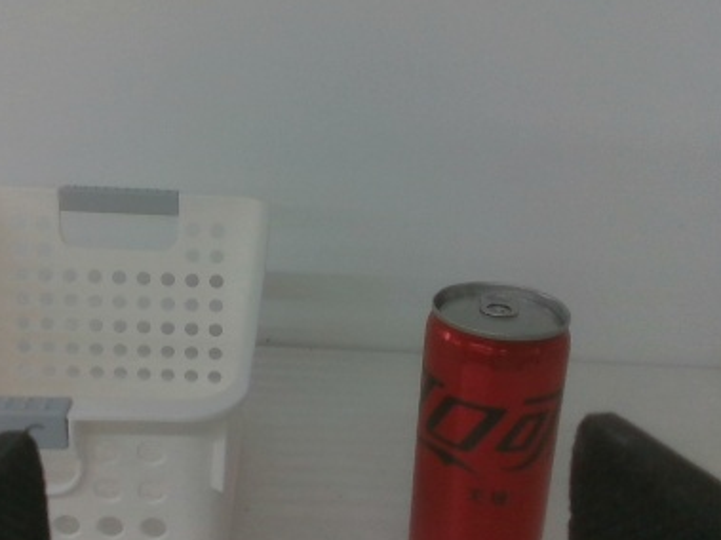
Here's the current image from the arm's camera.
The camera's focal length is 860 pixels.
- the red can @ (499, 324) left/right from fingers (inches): right 3.0
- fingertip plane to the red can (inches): 7.3
